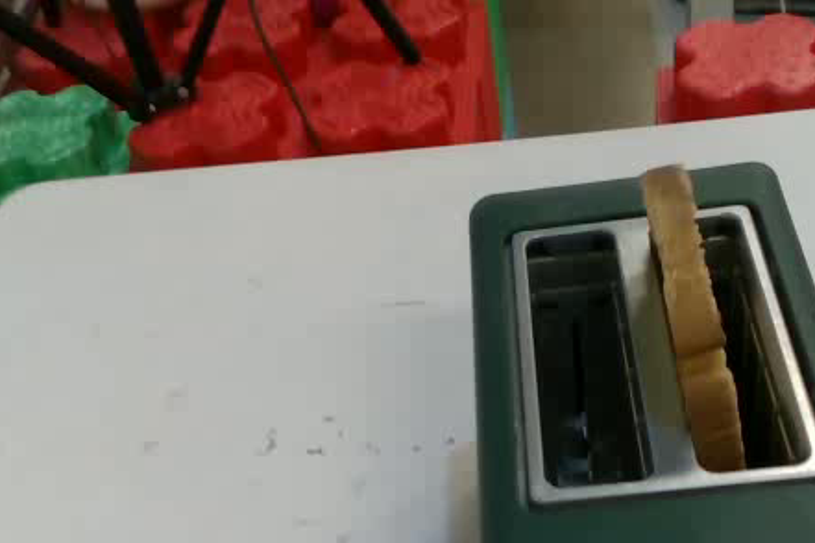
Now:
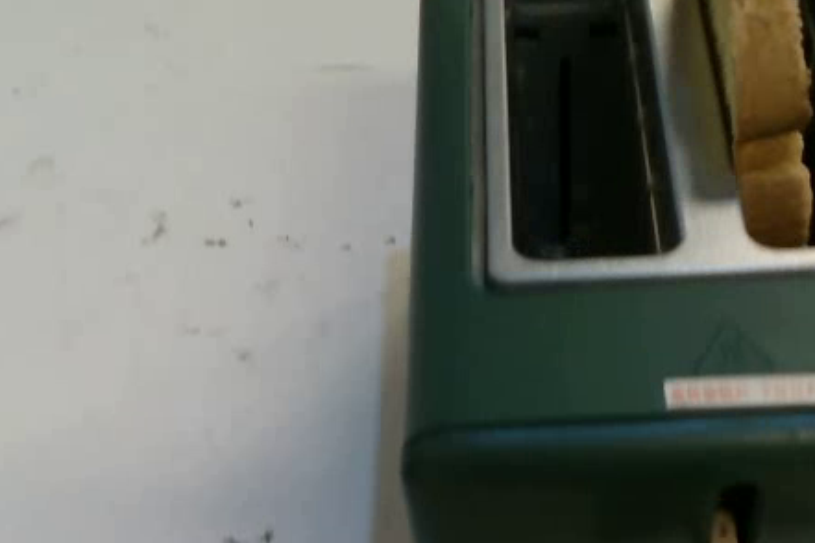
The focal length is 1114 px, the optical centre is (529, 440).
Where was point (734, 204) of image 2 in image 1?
[688, 443]
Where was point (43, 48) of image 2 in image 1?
[168, 302]
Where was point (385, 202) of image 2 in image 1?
[443, 410]
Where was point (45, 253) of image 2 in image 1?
[184, 468]
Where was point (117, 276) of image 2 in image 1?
[241, 482]
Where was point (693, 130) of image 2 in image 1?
[660, 390]
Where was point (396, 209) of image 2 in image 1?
[452, 416]
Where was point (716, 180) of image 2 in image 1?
[676, 425]
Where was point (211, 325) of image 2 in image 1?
[316, 518]
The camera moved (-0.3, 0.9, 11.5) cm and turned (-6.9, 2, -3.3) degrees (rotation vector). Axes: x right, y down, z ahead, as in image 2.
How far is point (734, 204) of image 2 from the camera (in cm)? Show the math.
In image 1: (688, 443)
Lens distortion: small
Corrected for the turn = (688, 443) rotated by (6.9, -2, 3.3) degrees = (653, 317)
Disparity in y = 317 - 204 = 113 px
Pixels from centre = 317 - 440 = -123 px
Depth = (focal length * move down - pixels from centre * move ahead) / disparity = (1114 * 0.9 - (-123) * 11.5) / 113 = (1002.6 - (-1414.5)) / 113 = 2417.1 / 113 = 21.4 cm
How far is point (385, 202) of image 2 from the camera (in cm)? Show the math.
In image 1: (443, 410)
Lens distortion: small
Corrected for the turn = (443, 410) rotated by (6.9, -2, 3.3) degrees = (408, 268)
Disparity in y = 268 - 202 = 66 px
Pixels from centre = 268 - 440 = -172 px
Depth = (focal length * move down - pixels from centre * move ahead) / disparity = (1114 * 0.9 - (-172) * 11.5) / 66 = (1002.6 - (-1978)) / 66 = 2980.6 / 66 = 45.2 cm
